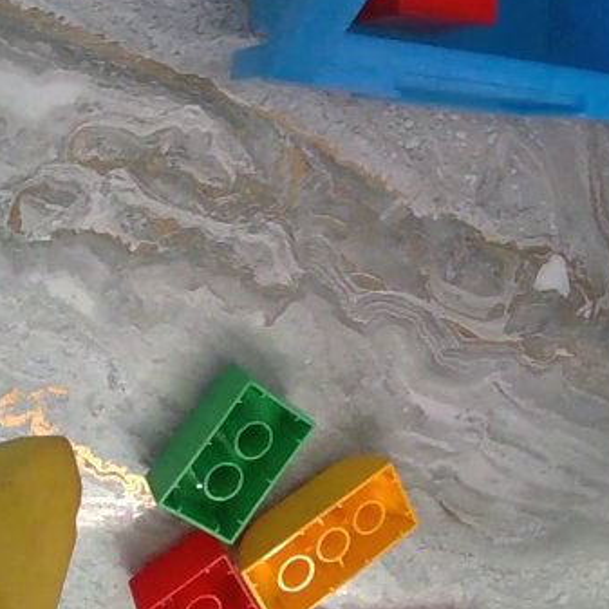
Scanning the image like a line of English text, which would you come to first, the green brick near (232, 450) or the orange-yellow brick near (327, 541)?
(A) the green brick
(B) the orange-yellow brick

(A) the green brick

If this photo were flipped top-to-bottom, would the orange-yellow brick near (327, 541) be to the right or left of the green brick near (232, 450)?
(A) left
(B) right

(B) right

